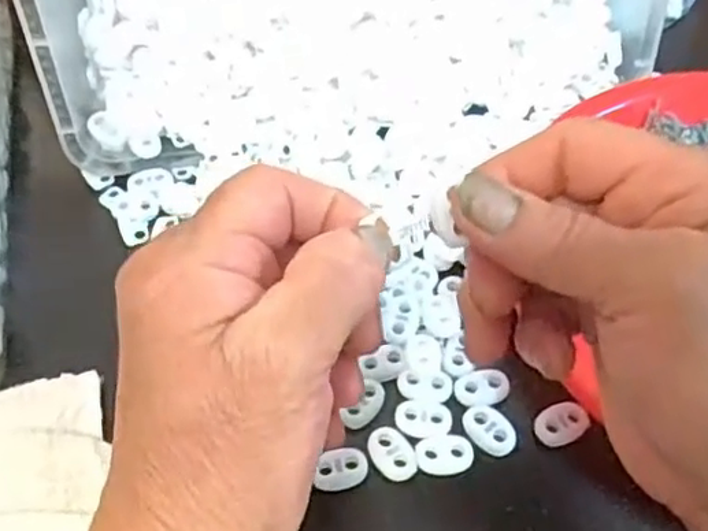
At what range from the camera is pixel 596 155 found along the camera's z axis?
0.224 m

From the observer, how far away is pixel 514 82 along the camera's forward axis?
0.408m

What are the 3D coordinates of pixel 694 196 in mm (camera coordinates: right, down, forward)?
(88, -18, 205)

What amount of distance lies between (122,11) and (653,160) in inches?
11.27

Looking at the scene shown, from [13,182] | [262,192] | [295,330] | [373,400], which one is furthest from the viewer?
[13,182]

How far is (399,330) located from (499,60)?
6.34 inches

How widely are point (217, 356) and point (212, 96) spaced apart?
0.239 metres

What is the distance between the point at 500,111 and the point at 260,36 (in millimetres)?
127

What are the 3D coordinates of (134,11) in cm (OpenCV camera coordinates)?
(-11.0, -12.7, 39.7)

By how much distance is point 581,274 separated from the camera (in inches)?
8.28

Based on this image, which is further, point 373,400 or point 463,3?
point 463,3

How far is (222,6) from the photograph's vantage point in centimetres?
39.6

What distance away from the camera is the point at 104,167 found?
1.307 ft

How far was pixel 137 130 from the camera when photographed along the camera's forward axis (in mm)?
391

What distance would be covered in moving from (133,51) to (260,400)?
0.269 m

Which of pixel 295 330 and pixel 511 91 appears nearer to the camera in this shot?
pixel 295 330

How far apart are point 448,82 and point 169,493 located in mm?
273

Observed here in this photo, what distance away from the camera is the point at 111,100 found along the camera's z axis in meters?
0.394

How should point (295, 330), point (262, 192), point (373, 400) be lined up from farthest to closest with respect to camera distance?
point (373, 400)
point (262, 192)
point (295, 330)

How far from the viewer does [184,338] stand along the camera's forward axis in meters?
0.188

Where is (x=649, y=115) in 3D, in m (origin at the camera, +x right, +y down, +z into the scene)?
(0.150, -0.076, 0.402)

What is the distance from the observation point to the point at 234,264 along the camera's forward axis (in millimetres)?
201
